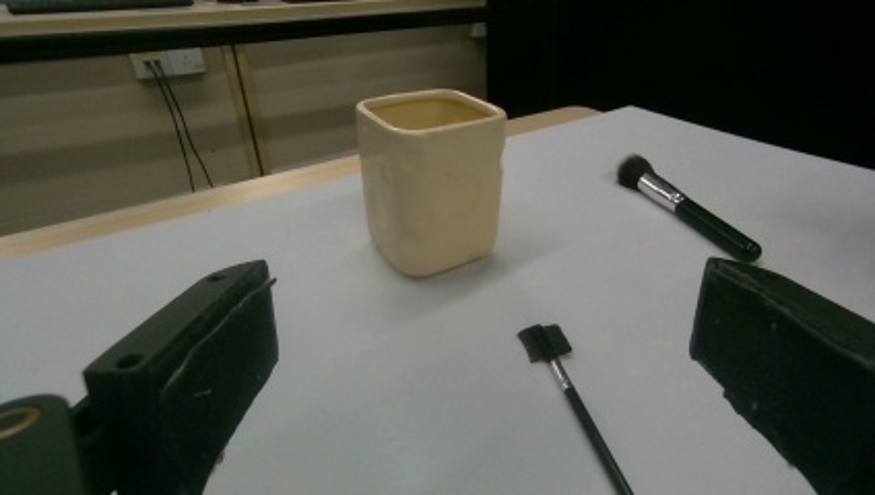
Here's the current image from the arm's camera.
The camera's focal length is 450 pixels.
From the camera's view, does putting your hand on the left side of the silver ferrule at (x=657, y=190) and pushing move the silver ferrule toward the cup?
no

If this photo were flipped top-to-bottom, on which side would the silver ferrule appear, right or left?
right

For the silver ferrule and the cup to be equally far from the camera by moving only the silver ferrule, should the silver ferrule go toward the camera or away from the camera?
toward the camera

